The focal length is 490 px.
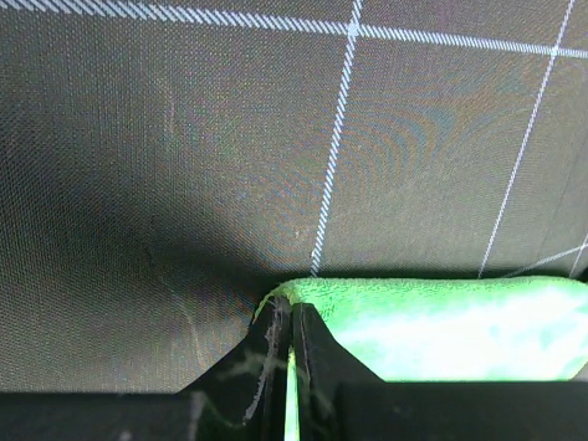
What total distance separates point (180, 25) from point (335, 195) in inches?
2.69

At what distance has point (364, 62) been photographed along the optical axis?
0.14 metres

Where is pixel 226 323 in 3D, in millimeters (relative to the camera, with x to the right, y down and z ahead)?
(-20, 32, 148)

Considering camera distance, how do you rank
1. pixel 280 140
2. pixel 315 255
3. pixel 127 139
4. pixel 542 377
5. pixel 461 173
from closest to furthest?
pixel 127 139 → pixel 280 140 → pixel 315 255 → pixel 461 173 → pixel 542 377

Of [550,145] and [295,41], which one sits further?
[550,145]

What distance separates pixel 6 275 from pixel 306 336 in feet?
0.22

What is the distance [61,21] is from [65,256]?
0.05 m

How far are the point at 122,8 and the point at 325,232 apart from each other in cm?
8.6

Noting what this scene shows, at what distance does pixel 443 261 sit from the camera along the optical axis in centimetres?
20.6

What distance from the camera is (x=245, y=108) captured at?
4.79 inches

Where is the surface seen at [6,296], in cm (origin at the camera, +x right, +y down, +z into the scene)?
(-6.3, 1.7, 10.6)

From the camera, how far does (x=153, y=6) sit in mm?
100

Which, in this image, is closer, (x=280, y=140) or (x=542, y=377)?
(x=280, y=140)

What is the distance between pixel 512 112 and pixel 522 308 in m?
0.11

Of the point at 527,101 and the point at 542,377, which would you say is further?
the point at 542,377

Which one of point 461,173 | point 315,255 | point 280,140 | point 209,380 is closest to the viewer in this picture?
point 209,380

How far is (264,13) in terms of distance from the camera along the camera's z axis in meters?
0.12

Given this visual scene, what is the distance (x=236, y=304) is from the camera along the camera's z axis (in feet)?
0.48

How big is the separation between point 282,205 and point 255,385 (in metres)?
0.07

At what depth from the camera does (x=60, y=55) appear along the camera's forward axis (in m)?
0.09

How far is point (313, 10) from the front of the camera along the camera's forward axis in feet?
0.40

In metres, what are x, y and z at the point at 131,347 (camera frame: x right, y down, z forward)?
(-0.044, 0.034, 0.131)

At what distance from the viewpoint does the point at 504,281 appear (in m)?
0.23
